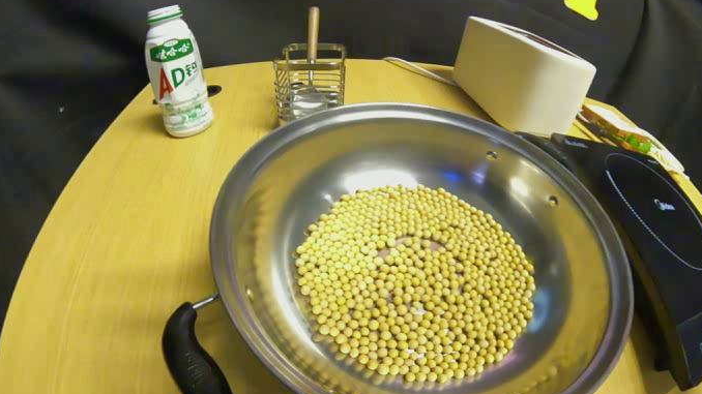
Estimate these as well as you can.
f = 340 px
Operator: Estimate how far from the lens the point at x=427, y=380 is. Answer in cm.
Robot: 16.2 centimetres
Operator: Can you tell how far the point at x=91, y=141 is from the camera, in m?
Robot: 0.599 metres
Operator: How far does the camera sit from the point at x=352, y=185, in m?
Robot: 0.265 metres
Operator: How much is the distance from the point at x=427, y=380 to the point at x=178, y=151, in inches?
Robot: 14.4 inches
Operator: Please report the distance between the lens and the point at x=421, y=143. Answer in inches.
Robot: 10.6 inches
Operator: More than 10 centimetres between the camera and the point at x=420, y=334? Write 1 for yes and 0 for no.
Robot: 1
